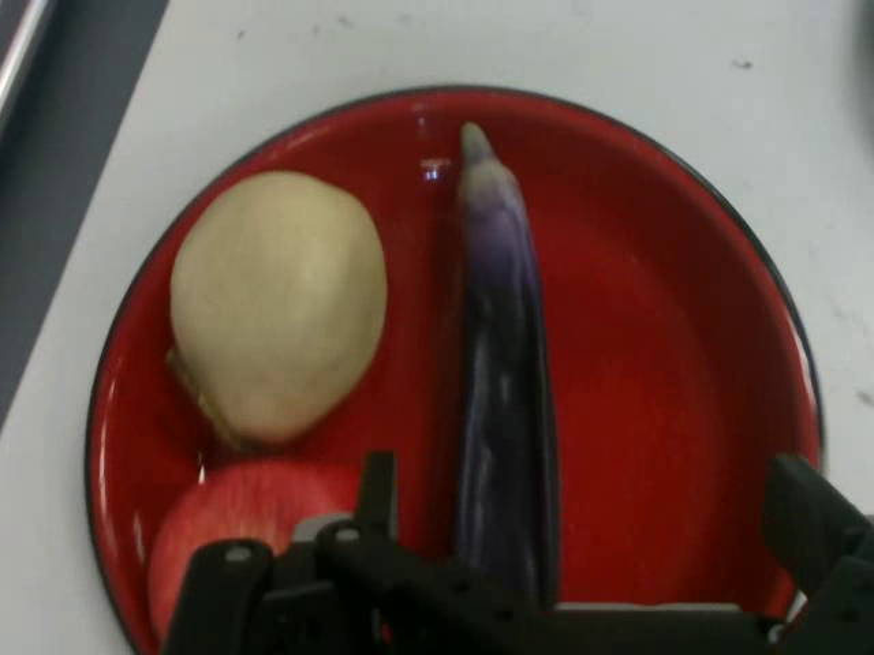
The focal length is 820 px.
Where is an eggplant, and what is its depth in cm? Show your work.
Pixel: (501, 384)
Endpoints: (466, 366), (548, 366)
Apparent span = 548 - 466 = 82 px
Real span ≈ 2.8 cm
Depth = focal length × real span / apparent span = 820 × 2.8 / 82 = 28.0 cm
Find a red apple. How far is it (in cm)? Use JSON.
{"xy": [219, 524], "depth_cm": 25.6}
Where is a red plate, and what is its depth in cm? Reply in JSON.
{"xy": [683, 355], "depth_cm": 30.1}
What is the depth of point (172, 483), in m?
0.30
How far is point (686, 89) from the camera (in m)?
0.33
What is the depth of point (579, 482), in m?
0.30
